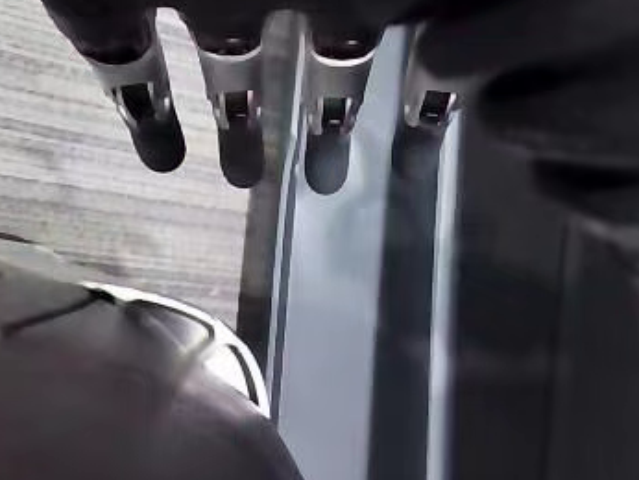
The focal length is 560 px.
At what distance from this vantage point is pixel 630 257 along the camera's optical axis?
7.8cm

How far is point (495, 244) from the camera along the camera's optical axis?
2.028ft

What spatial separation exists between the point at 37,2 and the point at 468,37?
61.4cm

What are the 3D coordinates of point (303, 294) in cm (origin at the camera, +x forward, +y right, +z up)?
(52.0, -1.4, -5.2)

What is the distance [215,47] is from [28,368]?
0.09 meters

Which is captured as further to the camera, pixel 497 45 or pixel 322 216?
pixel 322 216

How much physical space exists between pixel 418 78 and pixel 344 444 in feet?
1.52

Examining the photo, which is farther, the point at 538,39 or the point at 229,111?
the point at 229,111

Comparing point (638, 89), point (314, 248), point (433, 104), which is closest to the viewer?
point (638, 89)

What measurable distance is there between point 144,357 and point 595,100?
11.6cm

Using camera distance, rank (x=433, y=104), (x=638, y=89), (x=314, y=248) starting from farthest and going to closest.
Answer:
(x=314, y=248) → (x=433, y=104) → (x=638, y=89)

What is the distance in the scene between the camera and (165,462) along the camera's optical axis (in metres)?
0.12

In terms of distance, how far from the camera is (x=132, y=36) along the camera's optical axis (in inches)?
4.06

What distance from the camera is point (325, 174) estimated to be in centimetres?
15.8

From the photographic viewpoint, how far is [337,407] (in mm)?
521

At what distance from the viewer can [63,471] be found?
0.354 feet

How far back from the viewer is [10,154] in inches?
21.57

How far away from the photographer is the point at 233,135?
152mm

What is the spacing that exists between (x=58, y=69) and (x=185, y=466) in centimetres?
55.0

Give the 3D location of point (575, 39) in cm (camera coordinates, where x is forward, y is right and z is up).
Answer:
(6.3, 2.7, 2.1)

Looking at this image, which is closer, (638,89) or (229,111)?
(638,89)

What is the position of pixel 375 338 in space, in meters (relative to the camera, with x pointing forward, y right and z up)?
(0.548, 0.056, -0.099)

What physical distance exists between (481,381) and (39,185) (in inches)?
19.62
